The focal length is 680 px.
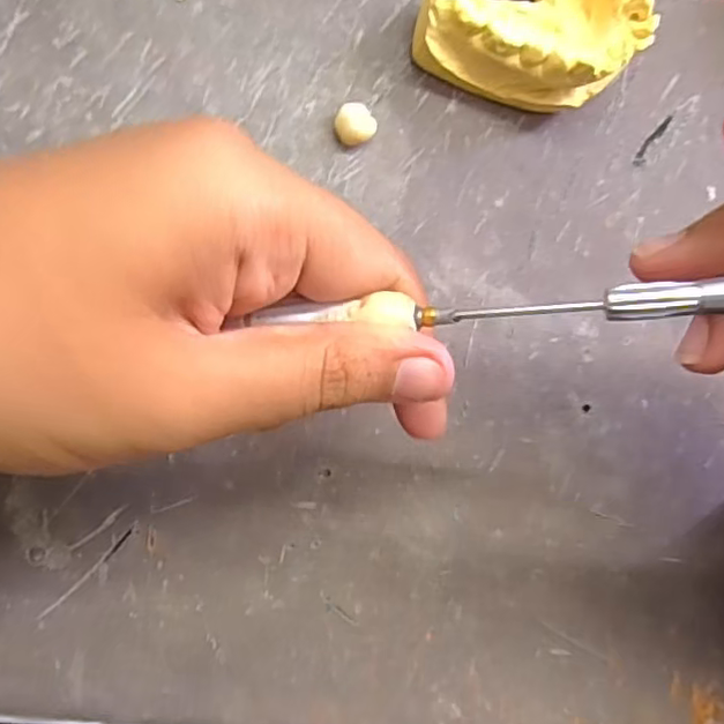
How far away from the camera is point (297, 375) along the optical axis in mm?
126

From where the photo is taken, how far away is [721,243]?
141mm

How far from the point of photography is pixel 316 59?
20.5 centimetres

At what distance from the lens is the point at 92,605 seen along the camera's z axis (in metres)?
0.19

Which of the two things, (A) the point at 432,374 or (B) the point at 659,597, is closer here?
(A) the point at 432,374

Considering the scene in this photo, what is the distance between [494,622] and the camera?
0.21 metres

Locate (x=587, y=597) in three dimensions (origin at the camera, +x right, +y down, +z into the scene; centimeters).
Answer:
(7.3, 7.8, 21.8)

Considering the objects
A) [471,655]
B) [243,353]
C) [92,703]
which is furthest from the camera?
[471,655]

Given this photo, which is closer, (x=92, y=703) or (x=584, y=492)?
(x=92, y=703)

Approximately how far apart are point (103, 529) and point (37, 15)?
0.14m

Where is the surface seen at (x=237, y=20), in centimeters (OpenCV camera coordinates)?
(-3.5, -9.4, 20.0)

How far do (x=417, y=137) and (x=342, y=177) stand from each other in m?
0.03

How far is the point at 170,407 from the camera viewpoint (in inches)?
4.53

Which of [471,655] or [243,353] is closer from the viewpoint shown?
[243,353]

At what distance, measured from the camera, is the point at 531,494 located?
215mm

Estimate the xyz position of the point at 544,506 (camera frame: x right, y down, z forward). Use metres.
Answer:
(0.058, 0.047, 0.215)

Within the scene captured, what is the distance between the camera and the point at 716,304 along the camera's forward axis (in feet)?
0.41

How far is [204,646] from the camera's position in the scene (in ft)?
0.64

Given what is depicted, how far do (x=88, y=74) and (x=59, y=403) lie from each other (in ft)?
0.41

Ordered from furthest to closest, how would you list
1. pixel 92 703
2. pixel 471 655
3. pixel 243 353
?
pixel 471 655, pixel 92 703, pixel 243 353

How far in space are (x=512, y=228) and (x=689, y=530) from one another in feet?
0.38

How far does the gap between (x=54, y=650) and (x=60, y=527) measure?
0.04 metres
